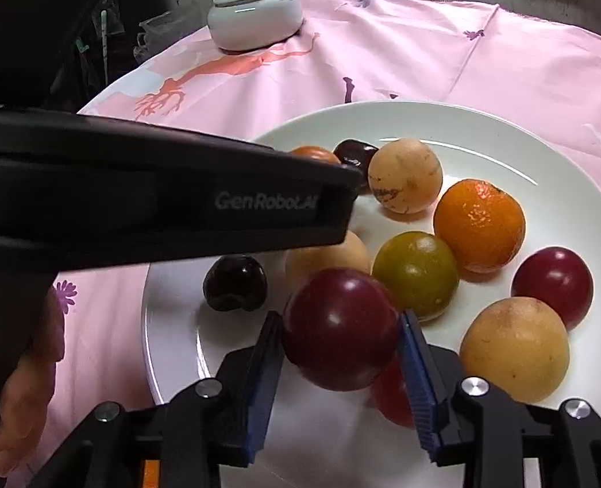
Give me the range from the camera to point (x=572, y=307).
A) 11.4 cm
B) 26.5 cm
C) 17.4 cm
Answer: A)
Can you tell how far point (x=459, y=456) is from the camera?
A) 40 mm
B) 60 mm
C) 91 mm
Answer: B)
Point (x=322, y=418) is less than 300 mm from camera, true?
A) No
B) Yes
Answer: B)
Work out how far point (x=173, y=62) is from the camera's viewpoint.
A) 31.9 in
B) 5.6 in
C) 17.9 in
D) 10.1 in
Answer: C)
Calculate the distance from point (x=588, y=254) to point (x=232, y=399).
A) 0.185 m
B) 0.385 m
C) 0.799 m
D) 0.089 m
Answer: A)
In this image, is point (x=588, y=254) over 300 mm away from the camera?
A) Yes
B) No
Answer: B)
